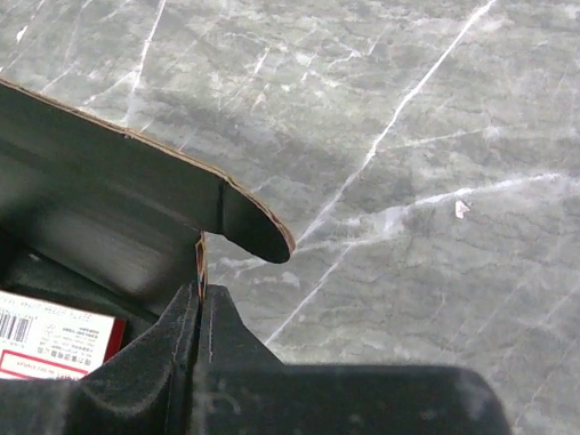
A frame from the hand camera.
Prompt: Need depth of the point at (220, 39) from the camera.
[A] 15.7cm
[B] 9.0cm
[C] 5.2cm
[D] 27.1cm
Response: D

Prompt: Say which is more distant from the camera: the point at (316, 329) or the point at (263, 13).
[A] the point at (263, 13)
[B] the point at (316, 329)
Response: A

Prompt: Which has the lower depth value, the point at (74, 279) or the point at (340, 87)?
[A] the point at (340, 87)
[B] the point at (74, 279)
Response: B

